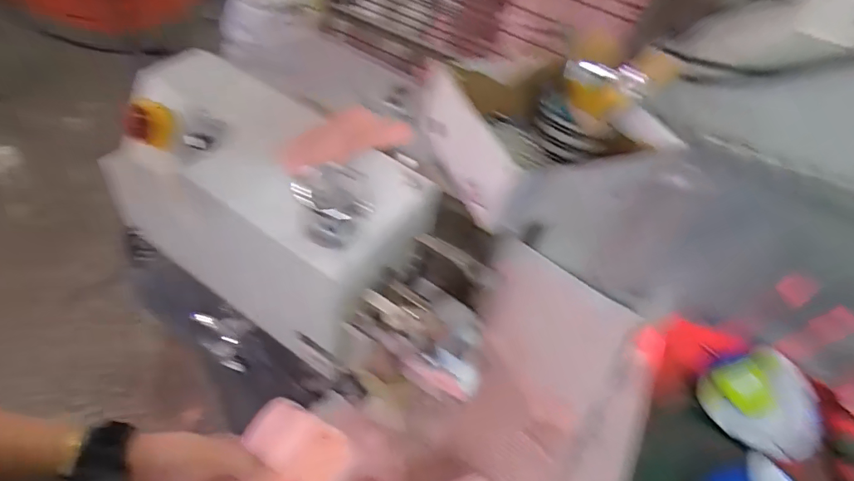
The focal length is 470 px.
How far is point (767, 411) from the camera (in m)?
0.655
